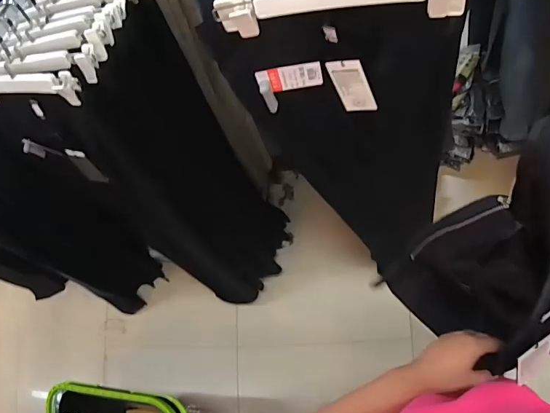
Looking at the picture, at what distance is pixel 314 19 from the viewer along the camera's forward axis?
526 mm

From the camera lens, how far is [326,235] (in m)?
1.659

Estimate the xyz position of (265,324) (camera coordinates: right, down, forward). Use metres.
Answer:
(-0.044, 0.406, 1.539)

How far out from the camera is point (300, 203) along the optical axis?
5.708ft

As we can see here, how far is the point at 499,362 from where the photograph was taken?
46.2 cm

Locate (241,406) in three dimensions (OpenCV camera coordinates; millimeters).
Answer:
(-155, 697, 1496)

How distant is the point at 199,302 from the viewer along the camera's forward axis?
1648 mm

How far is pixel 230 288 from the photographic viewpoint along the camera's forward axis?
1.438 metres

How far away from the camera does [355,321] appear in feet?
4.931

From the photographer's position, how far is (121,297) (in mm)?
1767

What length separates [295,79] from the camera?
0.621 metres
